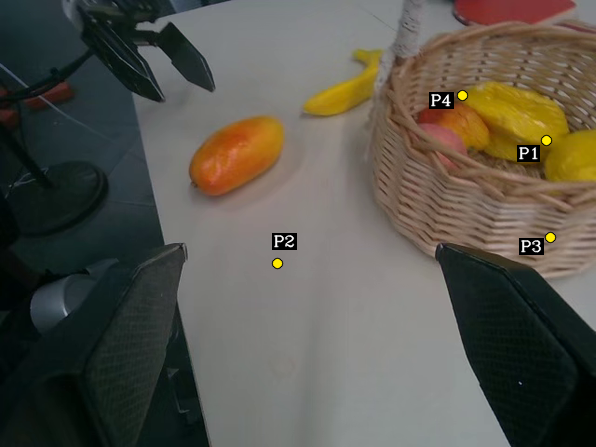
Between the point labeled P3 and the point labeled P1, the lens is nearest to the point labeled P3.
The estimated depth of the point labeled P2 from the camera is 315 mm.
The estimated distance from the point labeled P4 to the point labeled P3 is 166 mm.
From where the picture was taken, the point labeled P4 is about 342 mm away.
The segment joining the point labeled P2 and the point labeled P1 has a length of 257 mm.
